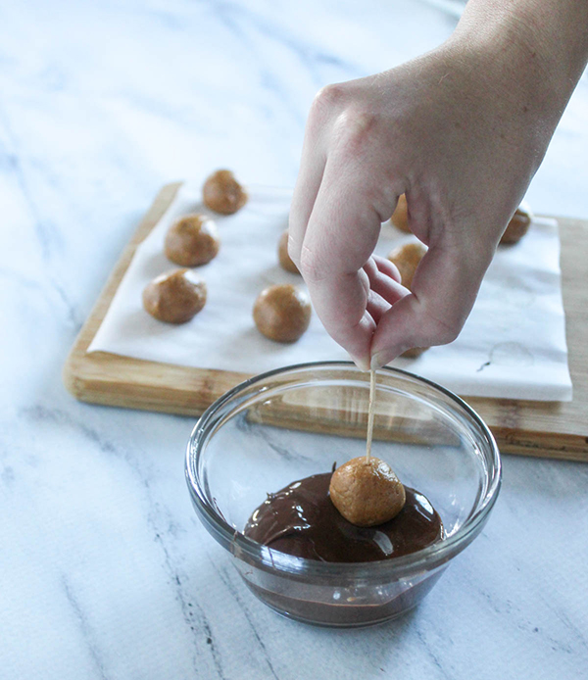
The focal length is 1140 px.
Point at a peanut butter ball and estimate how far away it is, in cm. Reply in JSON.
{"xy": [367, 491], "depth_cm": 43.5}
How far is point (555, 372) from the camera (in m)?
0.558
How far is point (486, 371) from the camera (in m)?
0.561
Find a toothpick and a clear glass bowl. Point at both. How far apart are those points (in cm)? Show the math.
Toothpick: at (370, 414), depth ≈ 45.0 cm
Clear glass bowl: at (327, 435), depth ≈ 51.2 cm
Gap across the image ≈ 2.0 cm
Depth gap = 51.2 - 45.0 = 6.2 cm
Straight-line distance = sqrt(gap across the image^2 + depth gap^2) = sqrt(2.0^2 + 6.2^2) = 6.5 cm
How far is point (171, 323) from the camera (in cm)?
60.5
